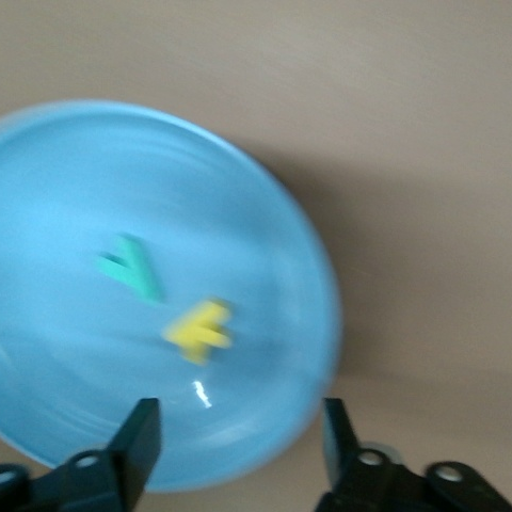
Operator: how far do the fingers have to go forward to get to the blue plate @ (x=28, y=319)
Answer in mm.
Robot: Around 51 millimetres to go.
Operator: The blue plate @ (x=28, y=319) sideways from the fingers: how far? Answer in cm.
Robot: Maybe 11.4 centimetres left.
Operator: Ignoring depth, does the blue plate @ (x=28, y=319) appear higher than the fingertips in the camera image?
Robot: Yes.
